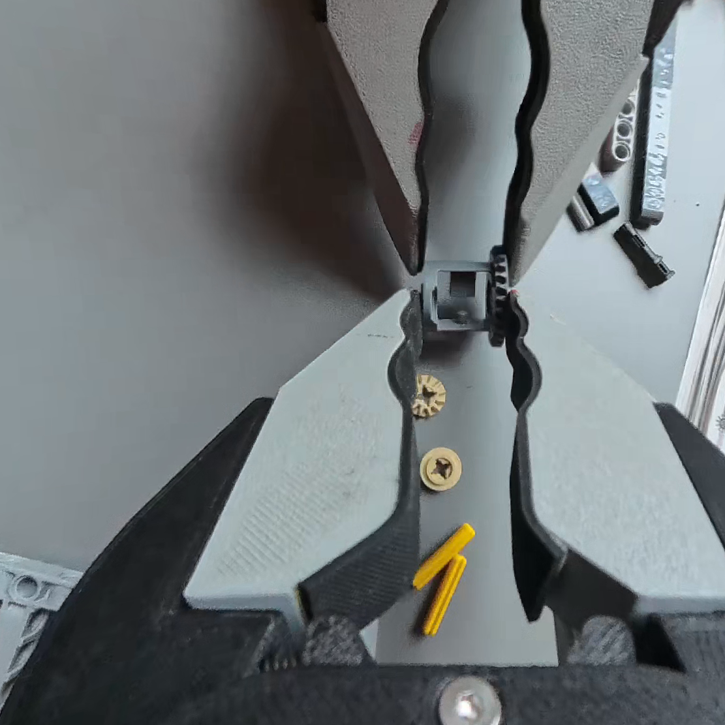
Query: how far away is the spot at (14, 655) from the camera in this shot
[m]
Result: I'd say 0.151 m.
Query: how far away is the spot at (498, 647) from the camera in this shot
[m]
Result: I'd say 0.156 m.
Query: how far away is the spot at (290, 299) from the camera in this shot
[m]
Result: I'd say 0.166 m.
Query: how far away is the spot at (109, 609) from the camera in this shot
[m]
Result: I'd say 0.070 m.
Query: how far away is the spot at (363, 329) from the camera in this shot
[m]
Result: I'd say 0.119 m.
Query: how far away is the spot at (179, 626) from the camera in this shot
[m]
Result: I'd say 0.067 m.
